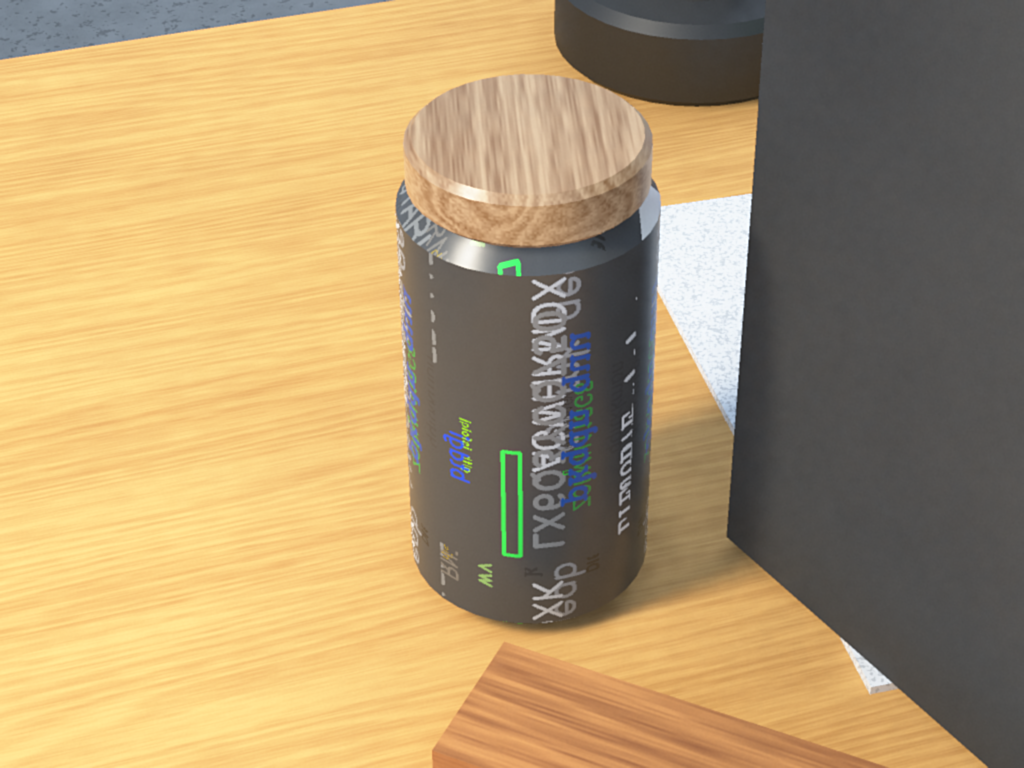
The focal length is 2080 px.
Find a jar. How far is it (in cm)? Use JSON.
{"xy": [528, 343], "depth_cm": 50.9}
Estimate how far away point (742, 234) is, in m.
0.723
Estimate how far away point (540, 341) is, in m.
0.509
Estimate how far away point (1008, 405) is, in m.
0.472
